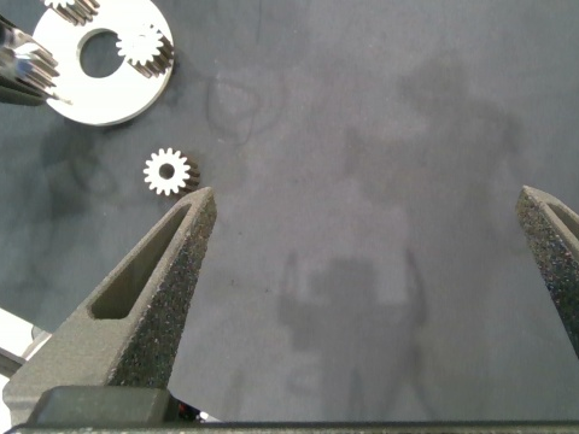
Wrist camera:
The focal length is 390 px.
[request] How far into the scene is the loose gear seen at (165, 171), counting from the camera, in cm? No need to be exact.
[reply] Around 37 cm.
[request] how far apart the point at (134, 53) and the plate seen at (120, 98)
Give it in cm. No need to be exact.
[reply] Around 5 cm.
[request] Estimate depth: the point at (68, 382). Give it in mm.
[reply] Around 69 mm.
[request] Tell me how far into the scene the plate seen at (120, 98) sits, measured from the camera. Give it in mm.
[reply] Around 388 mm.
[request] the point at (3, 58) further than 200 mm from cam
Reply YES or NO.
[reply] YES.
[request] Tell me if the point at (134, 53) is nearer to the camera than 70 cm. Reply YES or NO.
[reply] YES.
